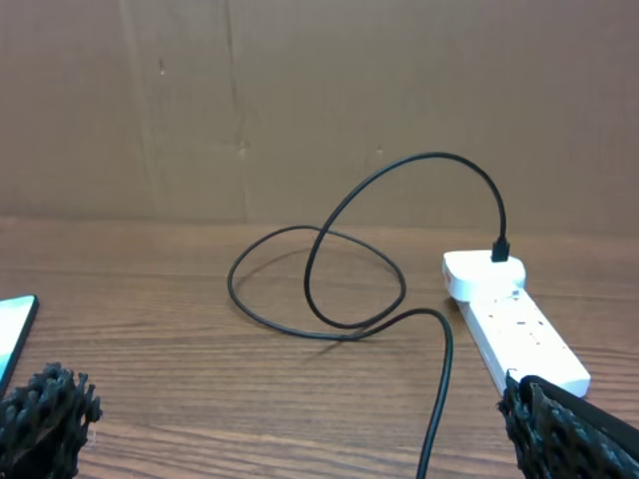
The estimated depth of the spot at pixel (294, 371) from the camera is 14 inches.
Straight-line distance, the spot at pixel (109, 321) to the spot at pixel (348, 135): 14 inches.
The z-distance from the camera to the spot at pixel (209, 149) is 24 inches.
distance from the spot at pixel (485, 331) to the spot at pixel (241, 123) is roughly 16 inches
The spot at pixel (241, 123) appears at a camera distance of 23 inches.
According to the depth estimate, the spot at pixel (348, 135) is 23 inches from the camera.
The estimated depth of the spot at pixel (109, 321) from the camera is 17 inches.
